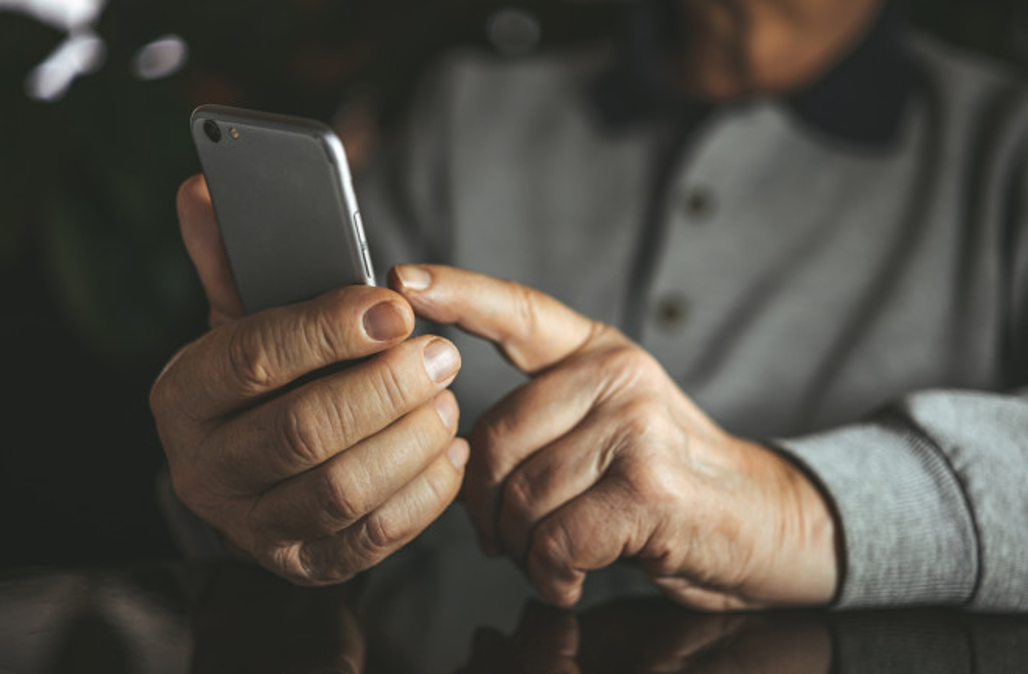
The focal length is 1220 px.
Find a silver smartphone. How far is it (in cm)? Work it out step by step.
Pixel: (281, 204)
Opposite edges: (231, 108), (326, 290)
Span in the image = sqrt((326 - 231)^2 + (290 - 108)^2) = 205 px
Real span: about 7.2 cm
Depth = focal length * real span / span in the image = 1220 * 7.2 / 205 = 42.8 cm
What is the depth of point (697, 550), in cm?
45.5
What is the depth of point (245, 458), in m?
0.436
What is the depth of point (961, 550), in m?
0.469
